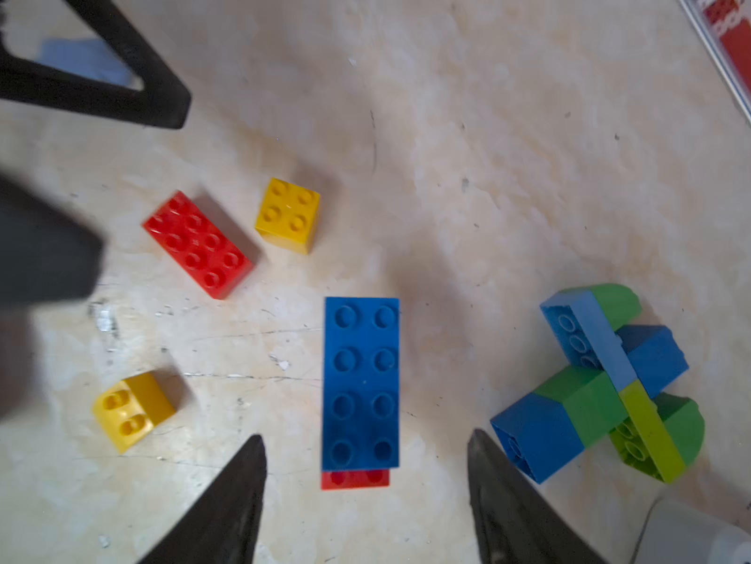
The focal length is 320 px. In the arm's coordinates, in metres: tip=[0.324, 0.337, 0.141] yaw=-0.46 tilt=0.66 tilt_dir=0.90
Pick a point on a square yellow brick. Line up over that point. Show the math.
Square yellow brick: at (288, 213)
Spot straight below the gripper: (350, 430)
Gap right in the image ≈ -0.032 m
Gap up in the image ≈ 0.103 m
Image right, in the arm's axes = (cos(yaw), sin(yaw)) = (cos(-0.46), sin(-0.46)) = (0.896, -0.444)
Image up, in the arm's axes = (-sin(yaw), cos(yaw)) = (0.444, 0.896)
Move = gap right × image right + gap up × image up = -0.032 × (0.896, -0.444) + 0.103 × (0.444, 0.896) = (0.017, 0.106) m
Goal = tip + move = (0.324, 0.337) + (0.017, 0.106) = (0.341, 0.443) m
Distance to move = √(0.017² + 0.106²) = 0.107 m
Lined up already (within 0.02 m)? 0.107 ≥ 0.02, so no
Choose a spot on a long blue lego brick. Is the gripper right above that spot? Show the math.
Long blue lego brick: at (361, 380)
Spot straight below the gripper: (350, 430)
Gap right in the image ≈ 0.004 m
Gap up in the image ≈ 0.017 m
Image right, in the arm's axes = (cos(yaw), sin(yaw)) = (cos(-0.46), sin(-0.46)) = (0.896, -0.444)
Image up, in the arm's axes = (-sin(yaw), cos(yaw)) = (0.444, 0.896)
Move = gap right × image right + gap up × image up = 0.004 × (0.896, -0.444) + 0.017 × (0.444, 0.896) = (0.011, 0.013) m
Goal = tip + move = (0.324, 0.337) + (0.011, 0.013) = (0.335, 0.350) m
Distance to move = √(0.011² + 0.013²) = 0.017 m
Lined up (within 0.02 m)? 0.017 < 0.02, so yes
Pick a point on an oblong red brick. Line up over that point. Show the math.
Oblong red brick: at (197, 244)
Spot straight below the gripper: (350, 430)
Gap right in the image ≈ -0.090 m
Gap up in the image ≈ 0.087 m
Image right, in the arm's axes = (cos(yaw), sin(yaw)) = (cos(-0.46), sin(-0.46)) = (0.896, -0.444)
Image up, in the arm's axes = (-sin(yaw), cos(yaw)) = (0.444, 0.896)
Move = gap right × image right + gap up × image up = -0.090 × (0.896, -0.444) + 0.087 × (0.444, 0.896) = (-0.042, 0.118) m
Goal = tip + move = (0.324, 0.337) + (-0.042, 0.118) = (0.282, 0.455) m
Distance to move = √((-0.042)² + 0.118²) = 0.125 m
Lined up already (within 0.02 m)? 0.125 ≥ 0.02, so no
